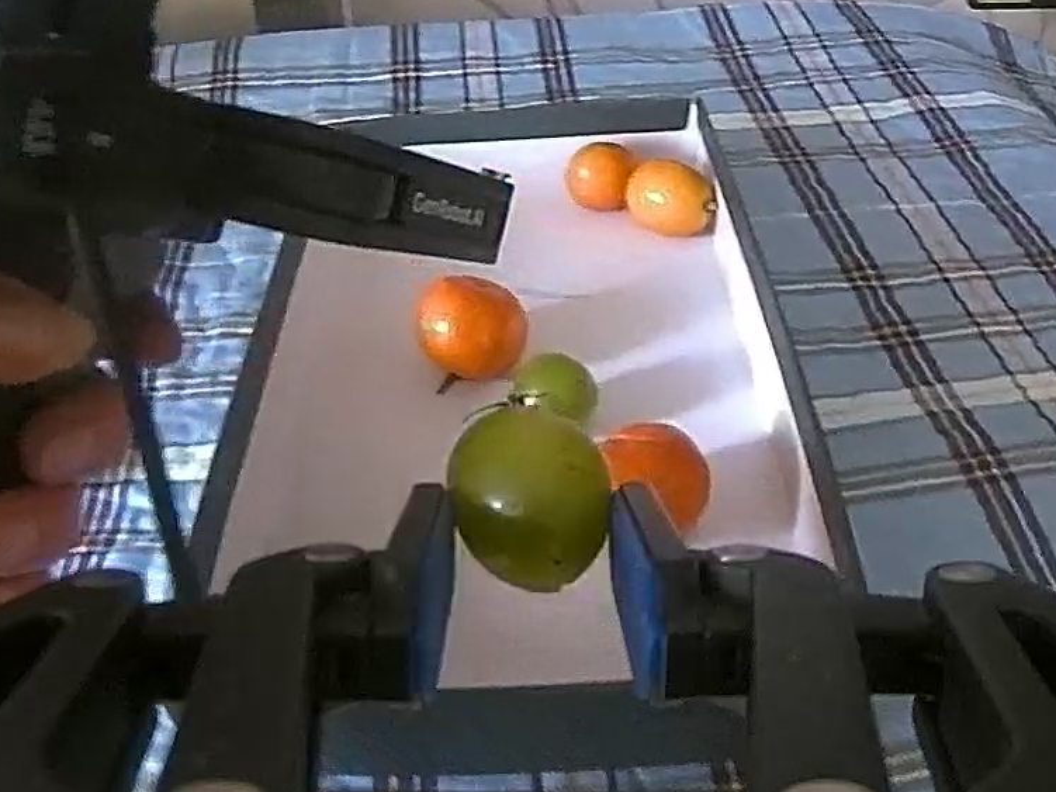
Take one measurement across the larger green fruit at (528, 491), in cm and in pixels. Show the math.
Physical span ≈ 2.5 cm
Opposite edges: (528, 408), (528, 590)
Apparent span = 590 - 408 = 182 px
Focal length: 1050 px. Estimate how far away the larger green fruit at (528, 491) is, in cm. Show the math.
Depth = focal length · physical span / apparent span = 1050 · 2.5 / 182 = 14.4 cm
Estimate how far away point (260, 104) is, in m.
0.581
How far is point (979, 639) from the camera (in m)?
0.075
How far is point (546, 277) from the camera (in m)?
0.427
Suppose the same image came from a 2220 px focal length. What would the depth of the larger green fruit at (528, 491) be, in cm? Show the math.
Depth = focal length · physical span / apparent span = 2220 · 2.5 / 182 = 30.5 cm
